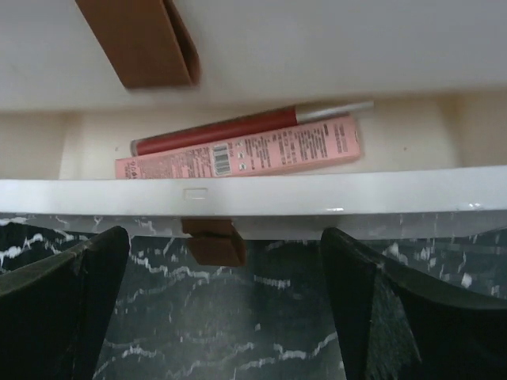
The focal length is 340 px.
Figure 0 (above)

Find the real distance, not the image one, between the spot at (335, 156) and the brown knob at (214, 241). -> The Euclidean distance from the spot at (335, 156) to the brown knob at (214, 241) measures 7.4 centimeters.
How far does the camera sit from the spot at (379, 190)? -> Relative to the camera, the spot at (379, 190) sits at a depth of 11.7 centimeters.
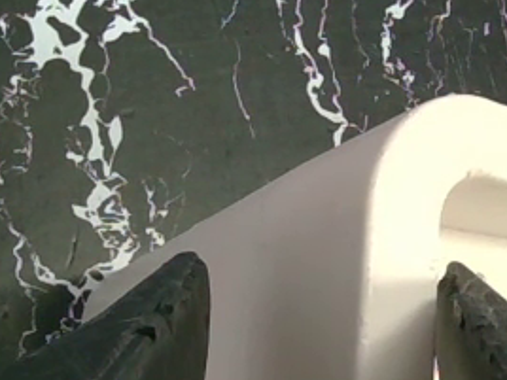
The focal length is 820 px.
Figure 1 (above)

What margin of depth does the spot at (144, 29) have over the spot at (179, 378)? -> Depth-wise, the spot at (144, 29) exceeds the spot at (179, 378) by 29.6 centimeters.
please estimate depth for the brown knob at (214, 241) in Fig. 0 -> The estimated depth of the brown knob at (214, 241) in Fig. 0 from the camera is 16.3 centimeters.
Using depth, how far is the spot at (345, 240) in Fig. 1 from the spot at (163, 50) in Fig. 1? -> The actual distance between the spot at (345, 240) in Fig. 1 and the spot at (163, 50) in Fig. 1 is close to 30.3 centimeters.
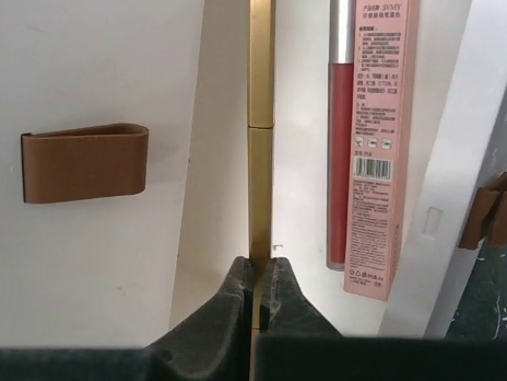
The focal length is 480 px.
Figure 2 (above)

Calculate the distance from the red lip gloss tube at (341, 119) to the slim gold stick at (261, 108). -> The straight-line distance between the red lip gloss tube at (341, 119) and the slim gold stick at (261, 108) is 8.8 centimeters.
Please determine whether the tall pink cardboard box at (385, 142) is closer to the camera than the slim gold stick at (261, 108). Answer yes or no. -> No.
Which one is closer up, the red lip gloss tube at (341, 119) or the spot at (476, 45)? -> In the depth comparison of the red lip gloss tube at (341, 119) and the spot at (476, 45), the closer one is the spot at (476, 45).
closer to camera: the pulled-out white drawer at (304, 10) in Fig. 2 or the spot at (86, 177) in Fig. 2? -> Weighing the pulled-out white drawer at (304, 10) in Fig. 2 against the spot at (86, 177) in Fig. 2 for camera distance, the nearer is the spot at (86, 177) in Fig. 2.
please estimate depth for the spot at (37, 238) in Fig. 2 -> Looking through the camera, the spot at (37, 238) in Fig. 2 is about 14.5 centimeters away.
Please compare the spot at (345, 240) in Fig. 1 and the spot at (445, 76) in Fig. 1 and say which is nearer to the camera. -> Comparing the spot at (345, 240) in Fig. 1 and the spot at (445, 76) in Fig. 1, the smaller distance from the camera belongs to the spot at (345, 240) in Fig. 1.
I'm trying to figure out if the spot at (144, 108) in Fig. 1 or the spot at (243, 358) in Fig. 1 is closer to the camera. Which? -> When the spot at (144, 108) in Fig. 1 and the spot at (243, 358) in Fig. 1 are compared by distance to the camera, the closer is the spot at (243, 358) in Fig. 1.
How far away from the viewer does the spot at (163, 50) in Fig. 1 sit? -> From the lens, the spot at (163, 50) in Fig. 1 is about 41.9 centimeters away.
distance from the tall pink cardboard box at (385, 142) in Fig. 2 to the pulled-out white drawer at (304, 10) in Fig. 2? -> The direct distance between the tall pink cardboard box at (385, 142) in Fig. 2 and the pulled-out white drawer at (304, 10) in Fig. 2 works out to 7.0 centimeters.
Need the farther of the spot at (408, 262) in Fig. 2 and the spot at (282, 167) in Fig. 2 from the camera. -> Measured from the camera, the farther of the spot at (408, 262) in Fig. 2 and the spot at (282, 167) in Fig. 2 is the spot at (282, 167) in Fig. 2.
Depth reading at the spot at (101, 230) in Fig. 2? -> The depth of the spot at (101, 230) in Fig. 2 is 16.4 centimeters.
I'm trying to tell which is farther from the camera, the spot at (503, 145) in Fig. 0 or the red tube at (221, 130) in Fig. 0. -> As for the spot at (503, 145) in Fig. 0 and the red tube at (221, 130) in Fig. 0, the farther away is the red tube at (221, 130) in Fig. 0.
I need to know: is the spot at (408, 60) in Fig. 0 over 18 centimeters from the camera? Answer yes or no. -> No.
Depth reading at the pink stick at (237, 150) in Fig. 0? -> Seen from the camera, the pink stick at (237, 150) in Fig. 0 lies at a depth of 18.5 centimeters.
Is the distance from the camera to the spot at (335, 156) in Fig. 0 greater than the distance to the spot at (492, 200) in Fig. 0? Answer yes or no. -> Yes.
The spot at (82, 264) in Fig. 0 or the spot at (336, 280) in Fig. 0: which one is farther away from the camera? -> Measured from the camera, the farther of the spot at (82, 264) in Fig. 0 and the spot at (336, 280) in Fig. 0 is the spot at (336, 280) in Fig. 0.
